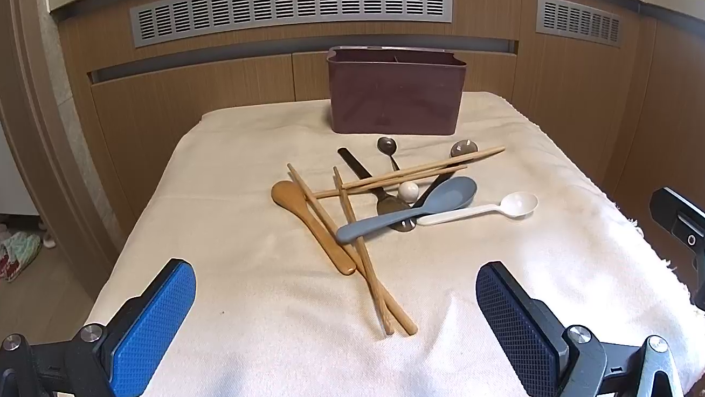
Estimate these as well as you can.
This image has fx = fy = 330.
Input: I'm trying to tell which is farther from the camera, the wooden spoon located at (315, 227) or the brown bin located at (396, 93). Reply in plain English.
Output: Between the wooden spoon located at (315, 227) and the brown bin located at (396, 93), the more distant from the lens is the brown bin.
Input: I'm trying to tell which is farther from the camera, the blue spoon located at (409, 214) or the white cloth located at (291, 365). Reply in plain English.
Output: Between the blue spoon located at (409, 214) and the white cloth located at (291, 365), the more distant from the lens is the blue spoon.
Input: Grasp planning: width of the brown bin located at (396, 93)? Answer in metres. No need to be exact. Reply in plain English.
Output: The breadth of the brown bin located at (396, 93) is about 0.18 metres.
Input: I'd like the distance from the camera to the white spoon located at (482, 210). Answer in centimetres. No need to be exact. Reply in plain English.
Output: The distance between the lens and the white spoon located at (482, 210) is 30 centimetres.
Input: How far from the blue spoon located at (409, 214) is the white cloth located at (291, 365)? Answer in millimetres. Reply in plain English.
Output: The white cloth located at (291, 365) and the blue spoon located at (409, 214) are 170 millimetres apart.
